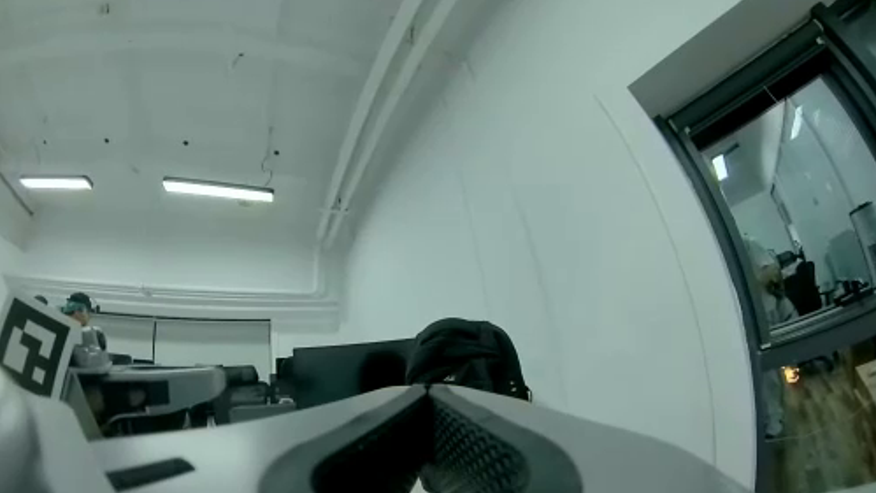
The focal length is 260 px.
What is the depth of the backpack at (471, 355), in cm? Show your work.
True size: about 28.4 cm
Edges: (411, 347), (519, 363)
Apparent size = sqrt((519 - 411)^2 + (363 - 347)^2) = 109 px
Depth = focal length * true size / apparent size = 260 * 28.4 / 109 = 67.7 cm
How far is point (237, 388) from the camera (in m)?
1.957
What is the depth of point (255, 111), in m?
2.013
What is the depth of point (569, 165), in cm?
83.4
